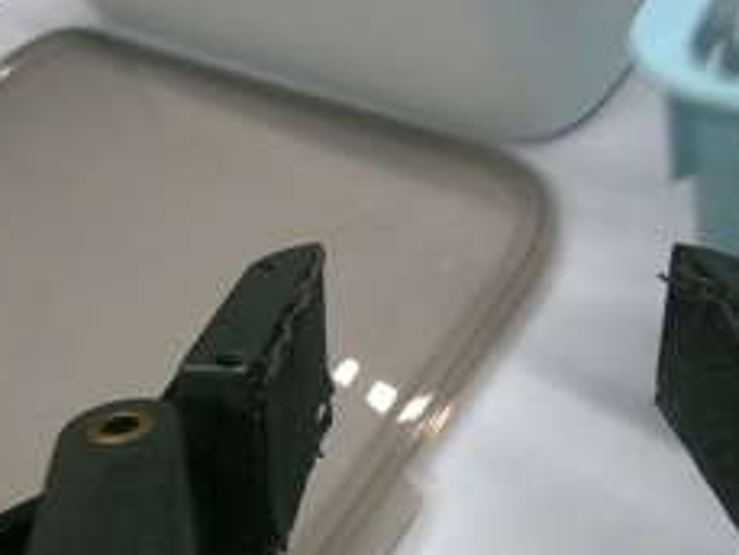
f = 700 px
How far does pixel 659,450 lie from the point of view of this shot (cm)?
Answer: 15.1 cm
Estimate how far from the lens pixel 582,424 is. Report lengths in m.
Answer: 0.160 m
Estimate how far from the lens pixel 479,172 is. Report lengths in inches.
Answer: 8.5 in
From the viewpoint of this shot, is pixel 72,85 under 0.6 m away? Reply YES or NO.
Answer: YES
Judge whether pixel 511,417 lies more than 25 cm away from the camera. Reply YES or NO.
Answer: NO
